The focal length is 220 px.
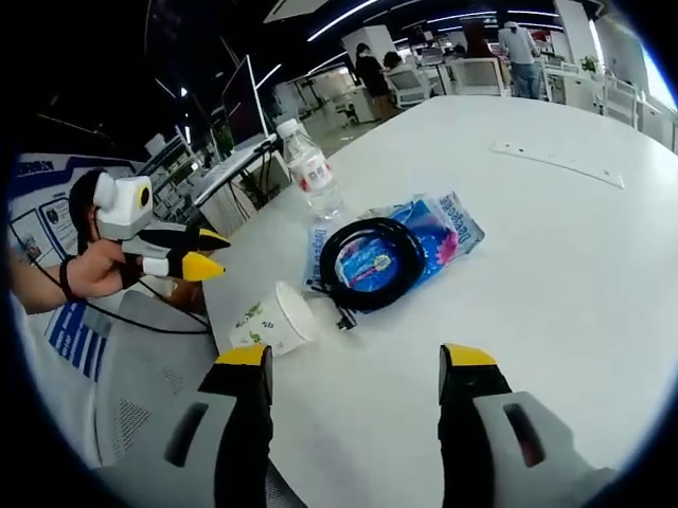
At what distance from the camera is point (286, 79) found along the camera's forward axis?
149.85 inches

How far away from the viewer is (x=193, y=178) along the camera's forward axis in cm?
358.9

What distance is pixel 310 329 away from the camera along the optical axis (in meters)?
0.212

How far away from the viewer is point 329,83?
13.218ft

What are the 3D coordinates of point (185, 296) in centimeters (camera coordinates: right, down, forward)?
(-52.9, 16.0, 57.7)

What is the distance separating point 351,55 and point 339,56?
507 mm

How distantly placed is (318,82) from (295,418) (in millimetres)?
5511

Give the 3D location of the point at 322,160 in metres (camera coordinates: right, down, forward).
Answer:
(-0.039, -0.133, 0.321)

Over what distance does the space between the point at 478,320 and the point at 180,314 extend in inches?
15.93

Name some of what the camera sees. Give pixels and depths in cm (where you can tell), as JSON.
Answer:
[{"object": "white strip", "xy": [556, 164]}, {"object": "round white table", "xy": [561, 233]}, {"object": "printed paper cup", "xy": [270, 318], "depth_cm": 18.9}, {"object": "clear water bottle", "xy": [310, 167]}, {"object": "coiled black cable", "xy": [371, 265]}]

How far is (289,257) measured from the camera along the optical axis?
13.58 inches

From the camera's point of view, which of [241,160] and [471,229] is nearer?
[471,229]

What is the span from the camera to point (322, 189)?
339 millimetres

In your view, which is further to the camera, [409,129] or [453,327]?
[409,129]

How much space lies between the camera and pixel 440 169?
1.178ft

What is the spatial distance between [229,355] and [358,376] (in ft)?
0.426

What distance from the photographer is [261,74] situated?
3.505 meters

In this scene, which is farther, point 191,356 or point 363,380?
point 191,356
